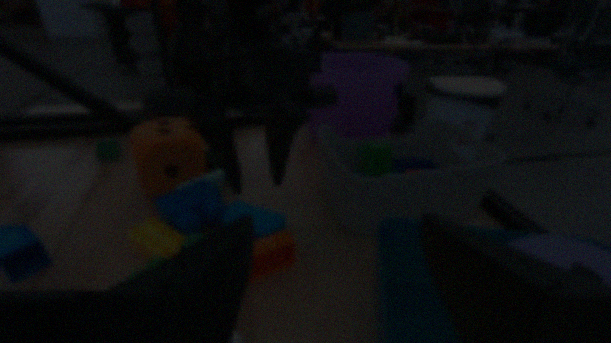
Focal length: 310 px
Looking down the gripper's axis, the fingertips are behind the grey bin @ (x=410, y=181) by 185 mm.
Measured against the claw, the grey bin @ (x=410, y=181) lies right.
